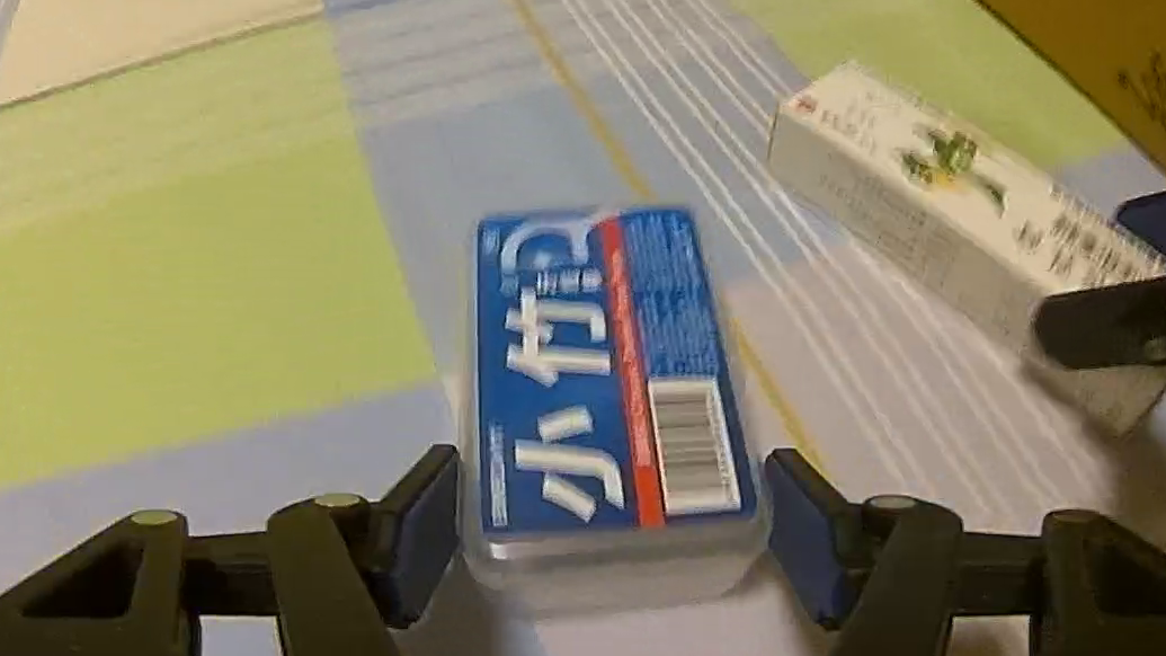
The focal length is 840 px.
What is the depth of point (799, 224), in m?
0.228
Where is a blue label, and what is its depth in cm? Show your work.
Position in the image: (603, 379)
Edge pixels: (476, 375), (727, 367)
Apparent size = √((727 - 476)² + (375 - 367)²) = 251 px
Actual size ≈ 4.5 cm
Depth = focal length × actual size / apparent size = 840 × 4.5 / 251 = 15.1 cm
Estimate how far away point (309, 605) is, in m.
0.075
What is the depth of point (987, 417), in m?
0.188
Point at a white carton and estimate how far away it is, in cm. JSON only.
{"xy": [922, 186], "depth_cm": 20.1}
